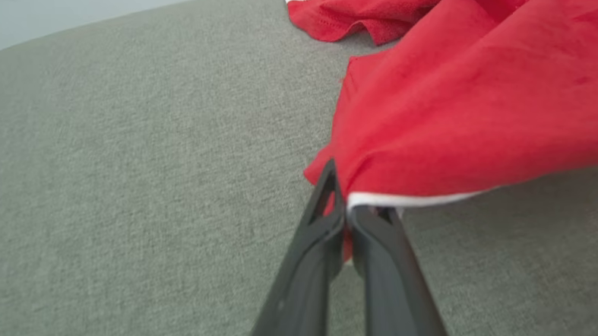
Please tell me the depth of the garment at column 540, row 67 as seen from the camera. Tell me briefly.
Estimated at 0.140 m.
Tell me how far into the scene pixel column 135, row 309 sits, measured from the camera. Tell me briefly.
Somewhere near 0.159 m.
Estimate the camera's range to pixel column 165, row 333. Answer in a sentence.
Pixel column 165, row 333 sits about 0.152 m away.
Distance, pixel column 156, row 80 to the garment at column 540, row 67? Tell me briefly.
Roughly 0.230 m.
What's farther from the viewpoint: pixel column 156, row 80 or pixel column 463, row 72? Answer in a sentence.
It's pixel column 156, row 80.
